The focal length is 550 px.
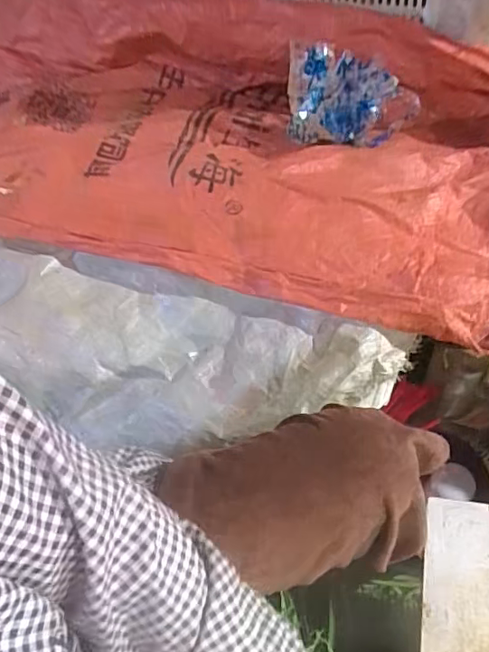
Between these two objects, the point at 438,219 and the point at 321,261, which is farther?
the point at 438,219

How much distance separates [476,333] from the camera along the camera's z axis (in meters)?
0.62

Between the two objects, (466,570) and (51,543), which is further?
(466,570)

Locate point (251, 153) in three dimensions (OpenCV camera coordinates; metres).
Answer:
(0.012, -0.215, 0.753)

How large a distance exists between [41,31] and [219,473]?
77.6 centimetres

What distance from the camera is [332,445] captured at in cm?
45.5

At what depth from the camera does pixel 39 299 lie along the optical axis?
69.3cm

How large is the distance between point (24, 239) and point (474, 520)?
637 millimetres

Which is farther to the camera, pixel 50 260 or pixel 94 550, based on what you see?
pixel 50 260

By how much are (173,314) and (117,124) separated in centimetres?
30.0

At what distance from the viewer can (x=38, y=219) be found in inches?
27.82

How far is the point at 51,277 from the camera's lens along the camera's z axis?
0.69 m

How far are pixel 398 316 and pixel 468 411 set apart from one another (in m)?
0.27

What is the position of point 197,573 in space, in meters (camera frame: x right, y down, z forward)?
(-0.035, 0.183, 0.380)

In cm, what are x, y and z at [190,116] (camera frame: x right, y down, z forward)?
(-7.1, -27.7, 80.8)

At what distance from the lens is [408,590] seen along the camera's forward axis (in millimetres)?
790

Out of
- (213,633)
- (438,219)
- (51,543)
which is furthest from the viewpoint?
(438,219)

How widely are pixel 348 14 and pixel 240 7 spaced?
0.475ft

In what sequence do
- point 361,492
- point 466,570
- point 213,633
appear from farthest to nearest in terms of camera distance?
point 466,570
point 361,492
point 213,633

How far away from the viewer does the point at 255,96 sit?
904 millimetres

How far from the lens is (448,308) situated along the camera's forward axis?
2.022ft

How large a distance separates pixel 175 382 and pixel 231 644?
0.34 m

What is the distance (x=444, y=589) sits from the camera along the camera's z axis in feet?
1.82
